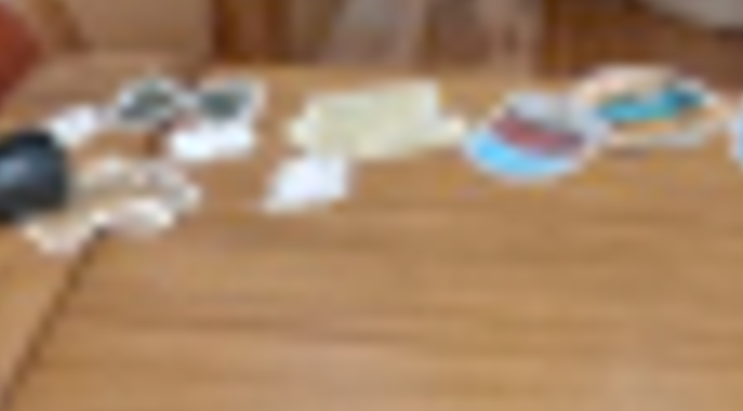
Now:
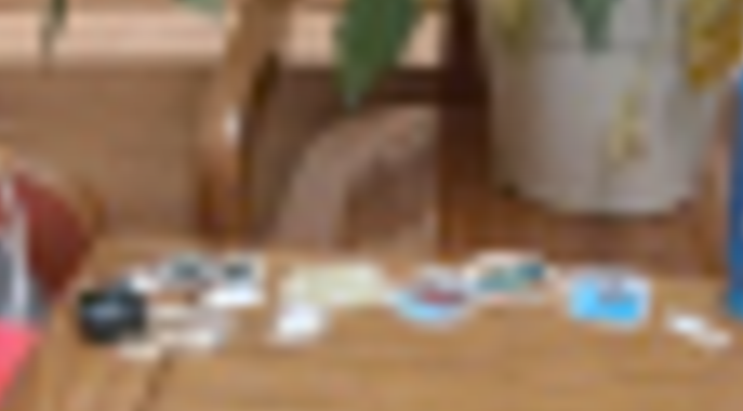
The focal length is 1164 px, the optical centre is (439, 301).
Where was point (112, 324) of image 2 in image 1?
[17, 193]
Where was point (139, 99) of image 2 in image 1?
out of view
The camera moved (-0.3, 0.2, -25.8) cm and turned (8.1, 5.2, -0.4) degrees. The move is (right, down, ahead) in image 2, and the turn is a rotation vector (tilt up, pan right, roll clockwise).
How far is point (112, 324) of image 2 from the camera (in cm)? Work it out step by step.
Match in image 1: (17, 193)
Lens distortion: too large to triangulate
Estimated depth ≈ 64.4 cm
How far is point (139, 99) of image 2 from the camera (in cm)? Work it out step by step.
Match in image 1: out of view, so can't triangulate
Estimated depth ≈ 173.0 cm
